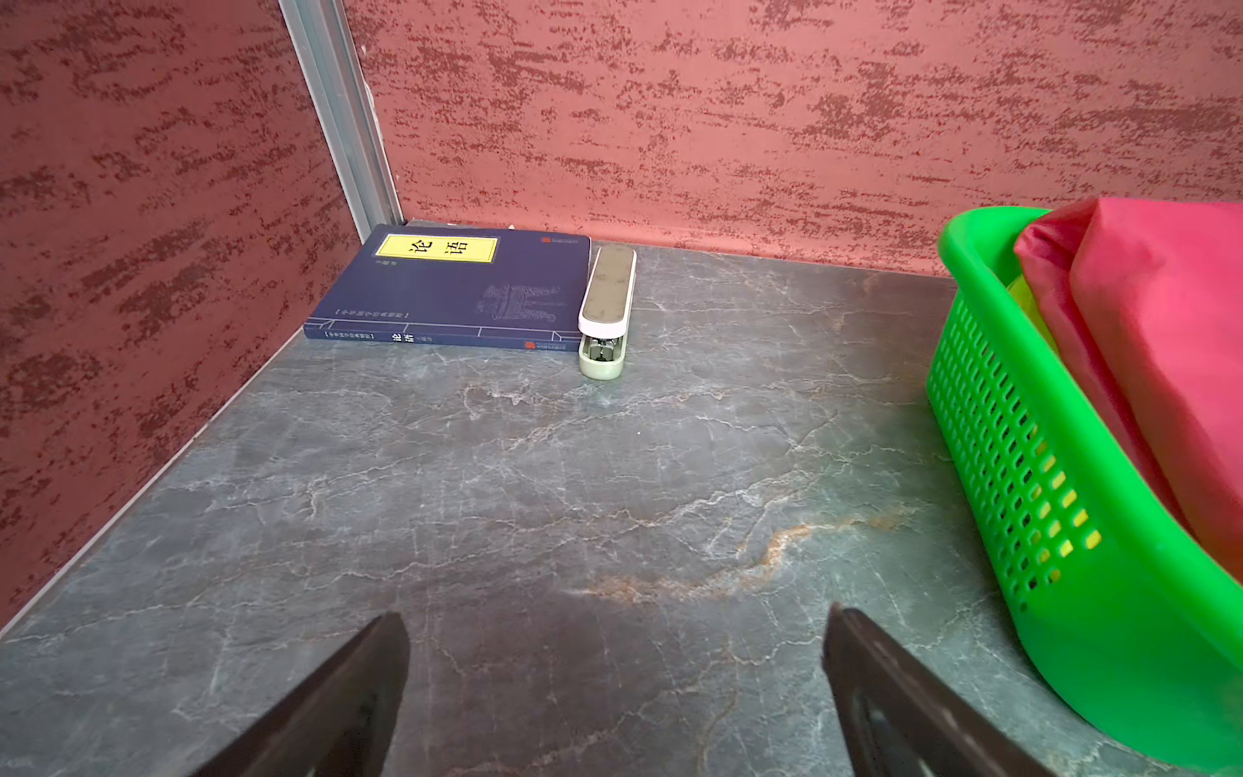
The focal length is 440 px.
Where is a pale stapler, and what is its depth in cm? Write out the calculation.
Location: (605, 302)
Edge pixels: (581, 309), (630, 315)
Apparent span = sqrt((630 - 581)**2 + (315 - 309)**2) = 49 px
True span ~ 3.0 cm
Distance = focal length * true span / apparent span = 440 * 3.0 / 49 = 26.9 cm
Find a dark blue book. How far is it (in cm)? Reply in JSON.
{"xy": [456, 289], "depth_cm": 32.5}
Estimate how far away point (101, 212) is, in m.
0.233
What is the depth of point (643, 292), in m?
0.356
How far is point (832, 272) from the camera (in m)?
0.394
